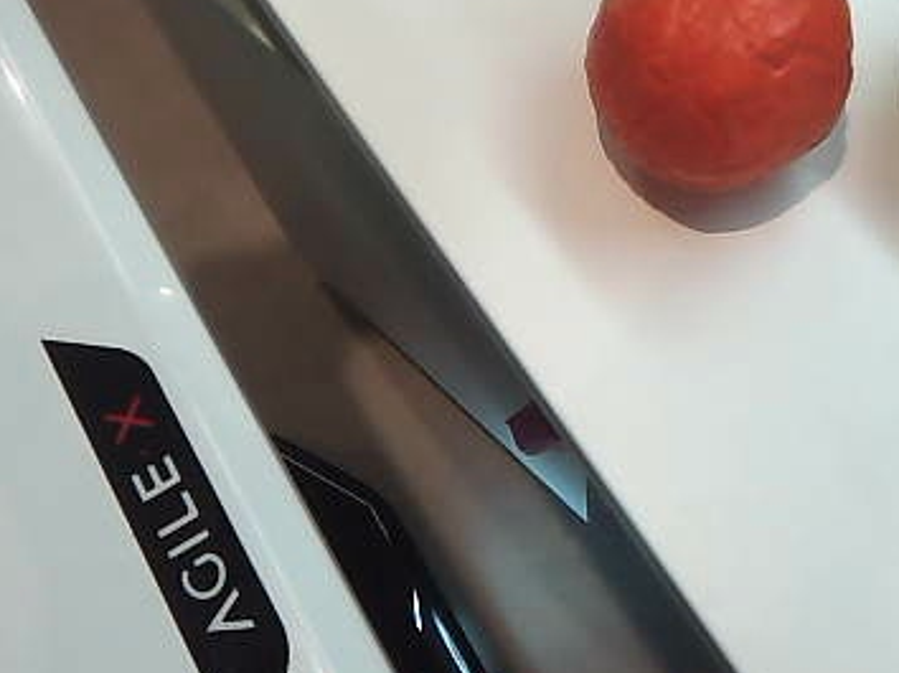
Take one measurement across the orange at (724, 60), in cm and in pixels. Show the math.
Real size: about 6.9 cm
Edge pixels: (587, 60), (849, 60)
Size in the image = 849 - 587 = 262 px
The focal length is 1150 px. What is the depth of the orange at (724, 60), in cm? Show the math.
Depth = focal length * real size / size in the image = 1150 * 6.9 / 262 = 30.3 cm
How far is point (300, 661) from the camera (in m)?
0.333
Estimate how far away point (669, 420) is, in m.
0.339
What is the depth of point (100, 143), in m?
0.409
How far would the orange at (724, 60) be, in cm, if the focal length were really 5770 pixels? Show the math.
Depth = focal length * real size / size in the image = 5770 * 6.9 / 262 = 152.0 cm
